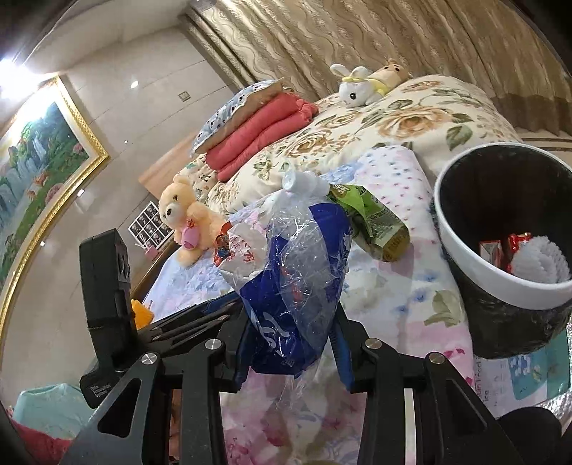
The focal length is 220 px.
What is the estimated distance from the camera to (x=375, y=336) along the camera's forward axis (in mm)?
162

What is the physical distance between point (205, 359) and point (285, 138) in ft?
3.05

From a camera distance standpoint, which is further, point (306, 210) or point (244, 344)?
point (306, 210)

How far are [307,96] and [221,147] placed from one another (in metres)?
0.92

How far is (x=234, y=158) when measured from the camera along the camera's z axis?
100.4 cm

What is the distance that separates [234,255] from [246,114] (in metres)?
0.93

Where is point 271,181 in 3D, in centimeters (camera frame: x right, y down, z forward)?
(-6.3, -20.9, 69.2)

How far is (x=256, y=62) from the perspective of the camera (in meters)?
1.32

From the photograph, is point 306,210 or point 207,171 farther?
point 207,171

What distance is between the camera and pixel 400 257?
202 millimetres

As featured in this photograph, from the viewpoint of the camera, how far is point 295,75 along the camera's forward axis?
1298 millimetres

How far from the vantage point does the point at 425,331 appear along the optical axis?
0.449ft

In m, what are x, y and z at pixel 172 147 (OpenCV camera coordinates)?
(-0.874, -0.721, 1.342)

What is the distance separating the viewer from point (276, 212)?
0.388 feet

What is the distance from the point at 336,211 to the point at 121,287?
5.56 inches

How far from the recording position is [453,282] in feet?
0.49

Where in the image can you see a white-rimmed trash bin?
(501, 282)

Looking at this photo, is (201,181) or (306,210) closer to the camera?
(306,210)
